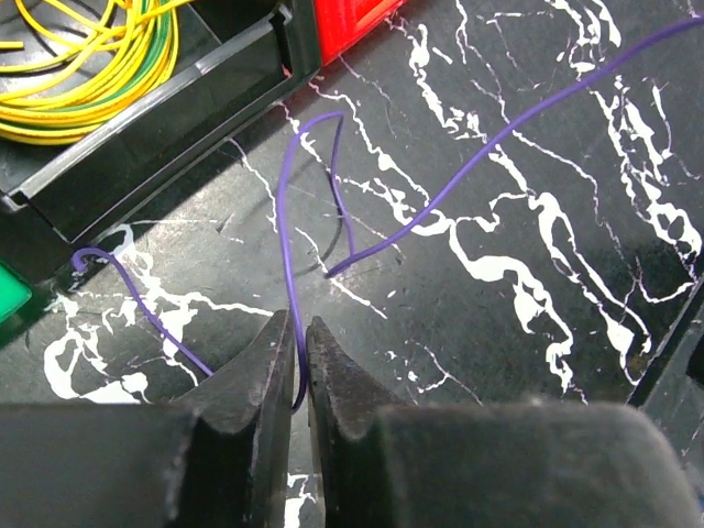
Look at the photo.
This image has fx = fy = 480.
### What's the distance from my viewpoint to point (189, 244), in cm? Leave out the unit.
17.3

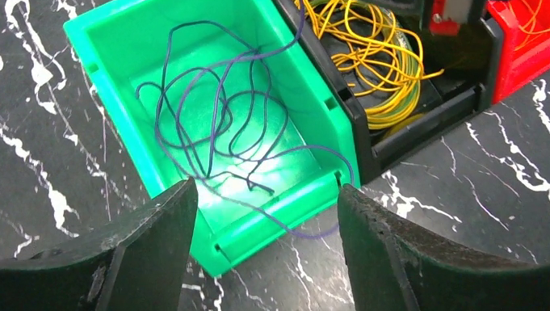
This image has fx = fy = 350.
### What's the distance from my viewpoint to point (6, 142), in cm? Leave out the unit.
26.9

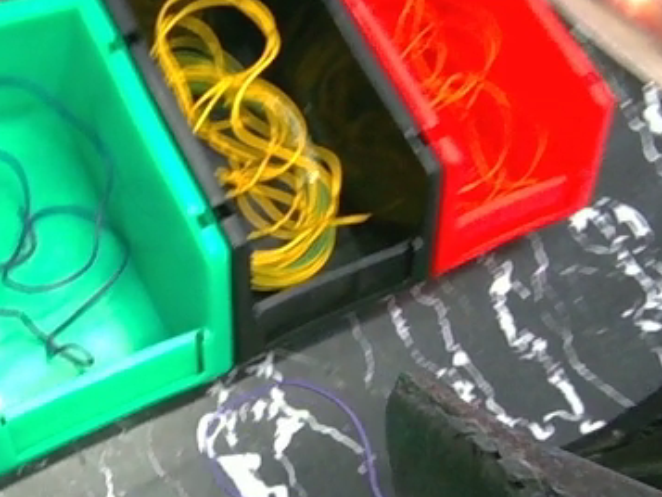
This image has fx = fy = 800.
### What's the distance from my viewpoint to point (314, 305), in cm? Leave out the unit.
38.3

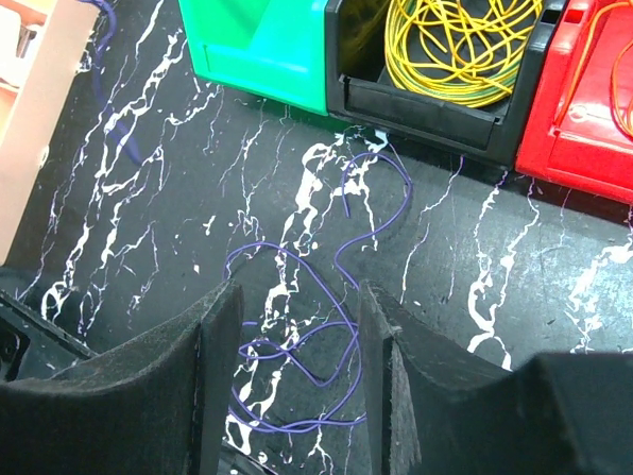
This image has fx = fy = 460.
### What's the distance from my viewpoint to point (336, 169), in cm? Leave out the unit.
32.2

